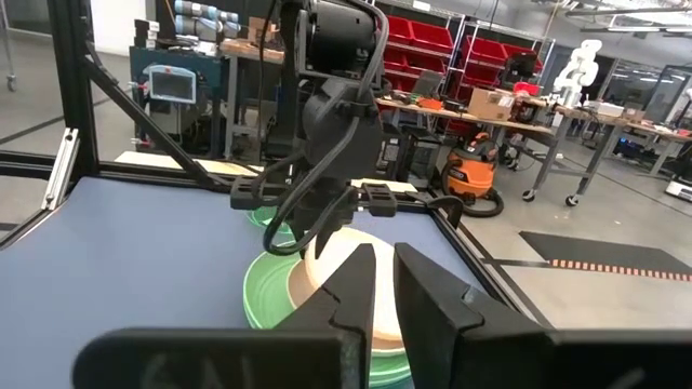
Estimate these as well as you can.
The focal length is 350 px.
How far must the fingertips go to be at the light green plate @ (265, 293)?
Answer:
Roughly 0.356 m.
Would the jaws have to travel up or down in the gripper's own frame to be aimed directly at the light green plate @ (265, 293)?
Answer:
Down.
